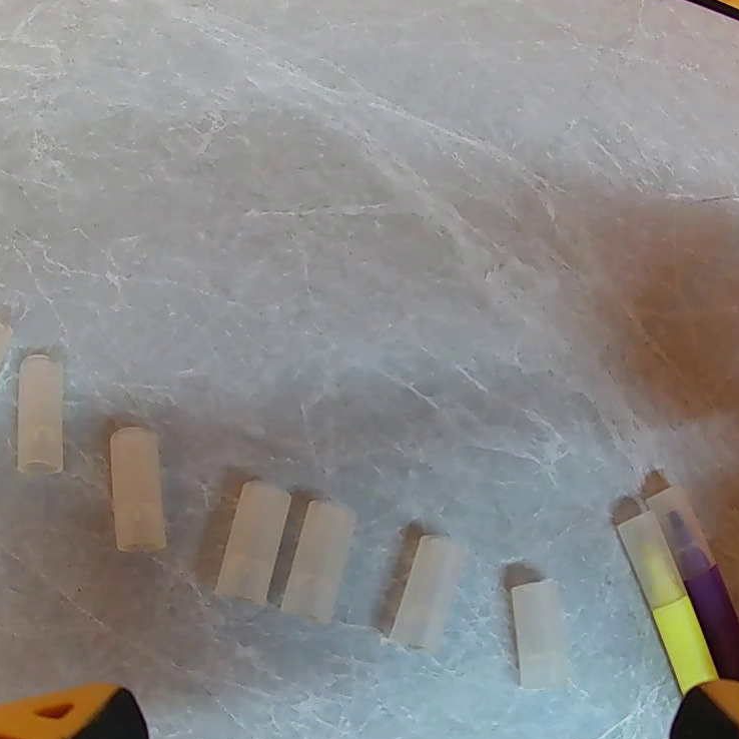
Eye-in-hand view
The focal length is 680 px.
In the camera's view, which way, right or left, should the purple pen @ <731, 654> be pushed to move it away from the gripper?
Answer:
Right.
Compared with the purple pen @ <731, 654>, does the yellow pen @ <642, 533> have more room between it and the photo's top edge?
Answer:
No.
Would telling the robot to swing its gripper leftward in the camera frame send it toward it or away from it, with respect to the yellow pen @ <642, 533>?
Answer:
Away from it.
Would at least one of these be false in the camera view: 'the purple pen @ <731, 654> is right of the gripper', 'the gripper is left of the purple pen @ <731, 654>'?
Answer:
No.
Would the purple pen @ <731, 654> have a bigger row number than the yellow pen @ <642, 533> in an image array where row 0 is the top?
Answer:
Yes.
